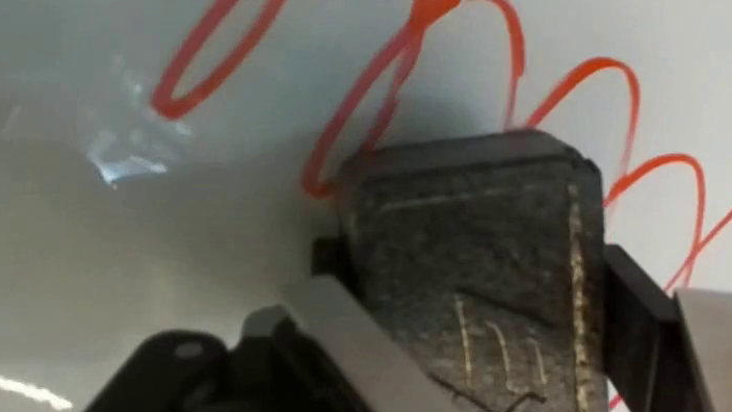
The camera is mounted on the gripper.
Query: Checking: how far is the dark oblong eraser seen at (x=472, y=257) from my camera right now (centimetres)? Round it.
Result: 14 centimetres
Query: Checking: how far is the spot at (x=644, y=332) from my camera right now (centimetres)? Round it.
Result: 13 centimetres
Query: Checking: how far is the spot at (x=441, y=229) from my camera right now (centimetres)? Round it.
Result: 14 centimetres
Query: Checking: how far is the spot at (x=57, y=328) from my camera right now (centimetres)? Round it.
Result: 15 centimetres
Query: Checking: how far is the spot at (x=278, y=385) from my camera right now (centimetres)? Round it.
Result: 12 centimetres
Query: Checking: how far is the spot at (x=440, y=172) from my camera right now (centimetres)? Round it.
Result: 14 centimetres
